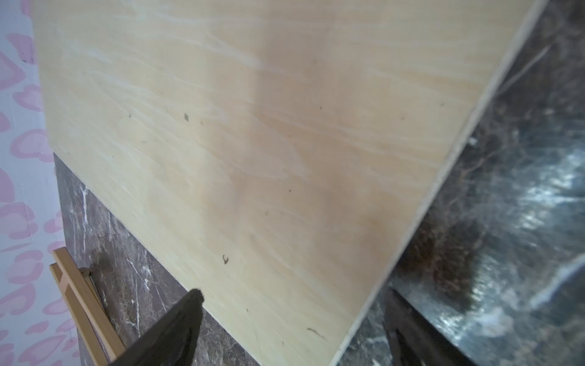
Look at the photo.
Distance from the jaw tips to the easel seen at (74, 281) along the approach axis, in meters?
0.158
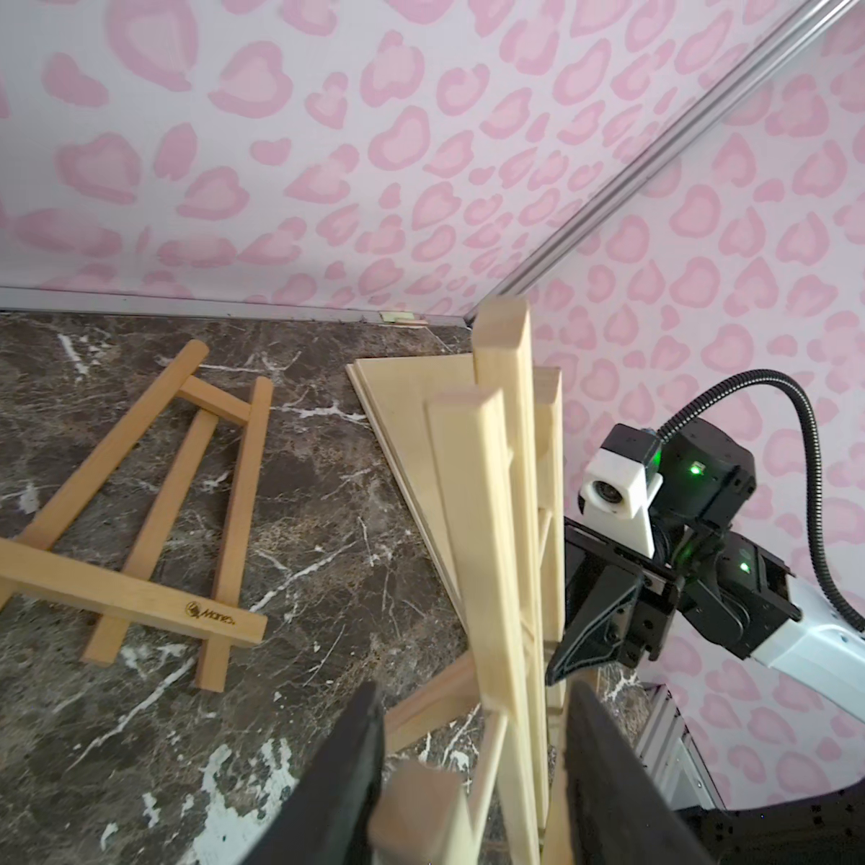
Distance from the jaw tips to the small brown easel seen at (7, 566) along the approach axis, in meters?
0.171
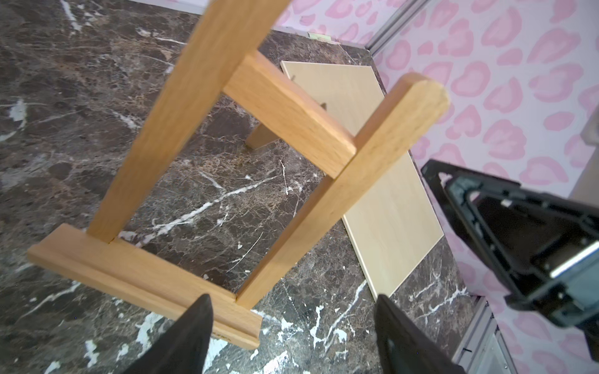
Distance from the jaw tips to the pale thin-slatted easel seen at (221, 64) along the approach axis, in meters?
0.048
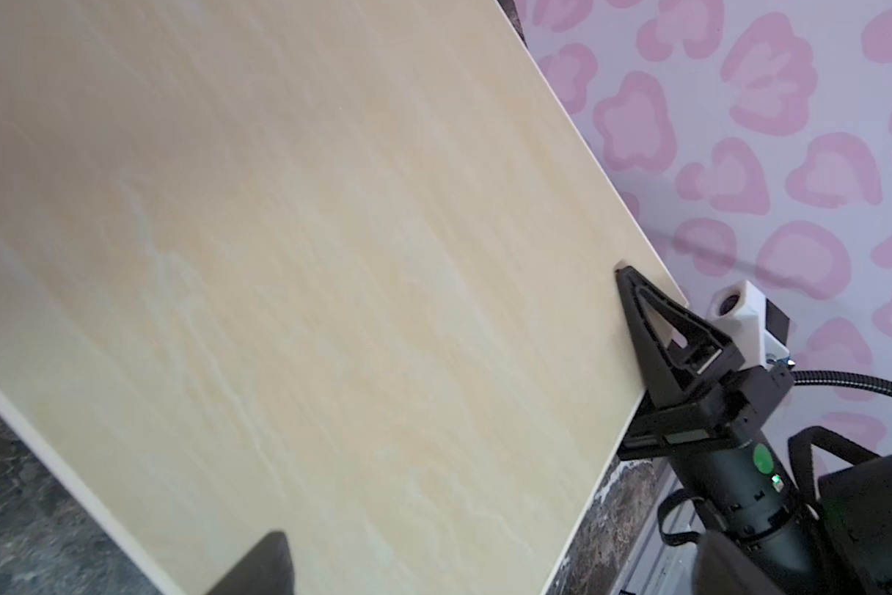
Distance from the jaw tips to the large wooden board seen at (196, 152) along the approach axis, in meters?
0.105
